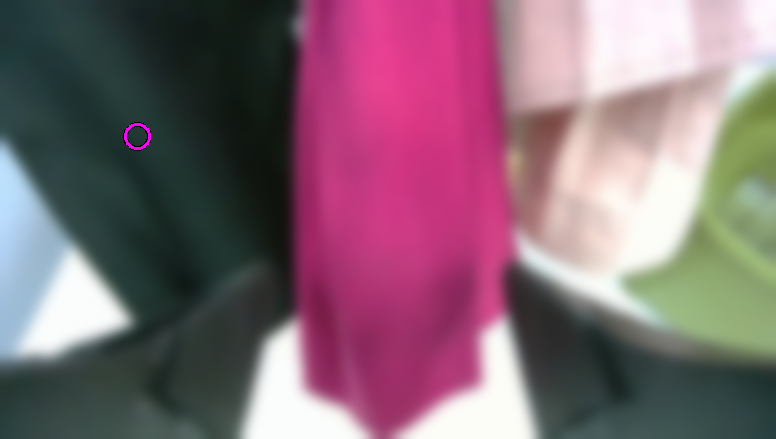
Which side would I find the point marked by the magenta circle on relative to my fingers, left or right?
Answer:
left
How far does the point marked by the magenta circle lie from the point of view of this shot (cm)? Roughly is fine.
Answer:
approximately 13 centimeters
